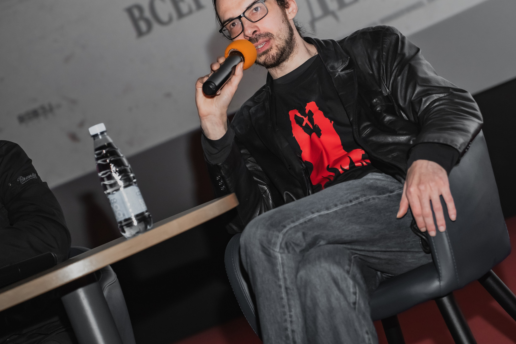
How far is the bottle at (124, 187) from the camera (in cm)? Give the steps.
Endpoints: (94, 125), (138, 234)
Physical size ~ 22.2 cm
Size in the image = sqrt((138 - 94)**2 + (234 - 125)**2) = 118 px
Focal length ~ 1320 px
Depth = focal length * physical size / size in the image = 1320 * 22.2 / 118 = 248.3 cm
